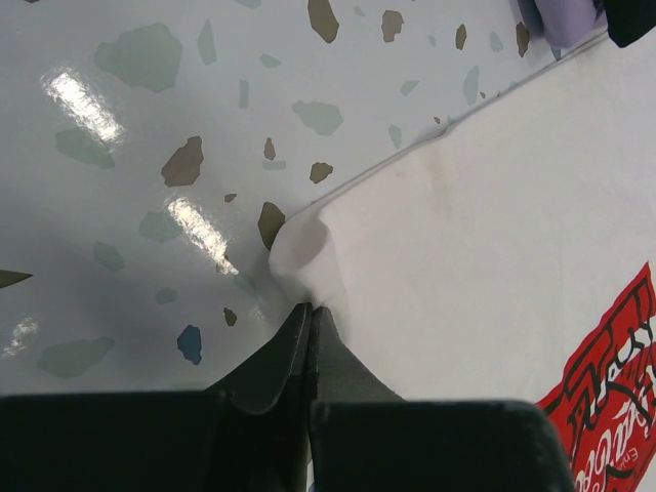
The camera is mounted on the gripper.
A string stretched from point (328, 17) to point (637, 110) would measure 12.5 inches.
Point (473, 59) appears at a camera distance of 8.8 inches.
The Euclidean distance from point (190, 236) to point (337, 133) measures 3.1 inches.
